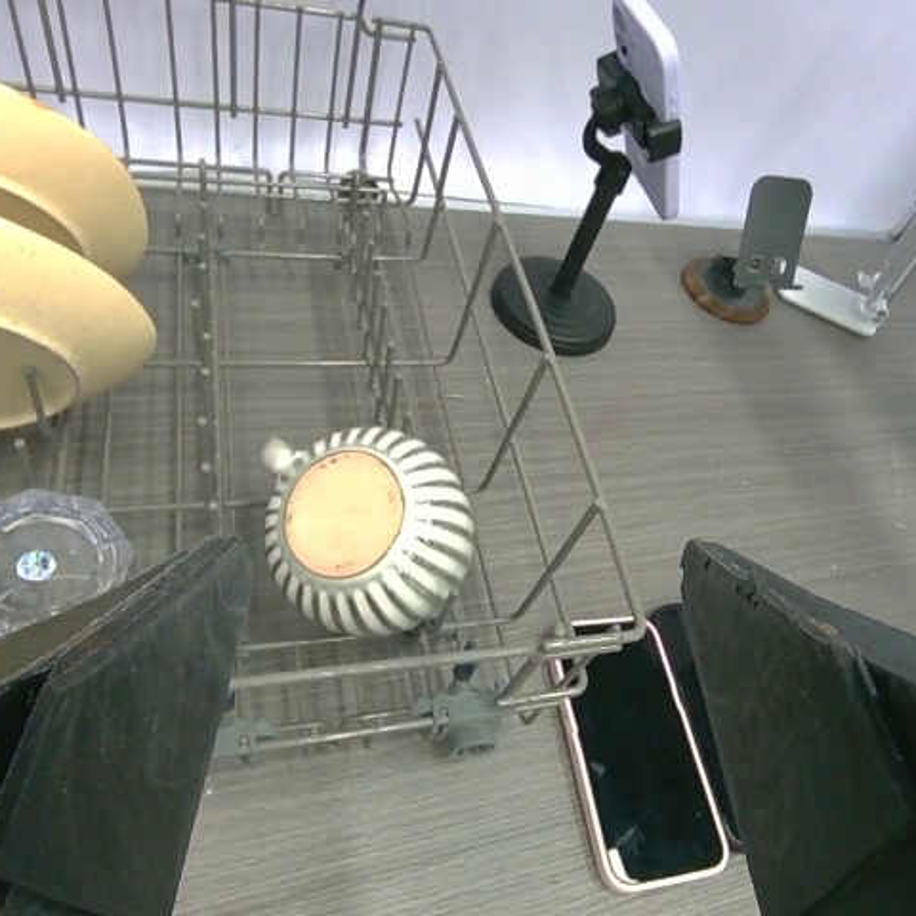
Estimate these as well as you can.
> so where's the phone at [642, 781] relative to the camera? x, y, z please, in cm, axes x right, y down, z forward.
(9.1, 17.9, 41.8)
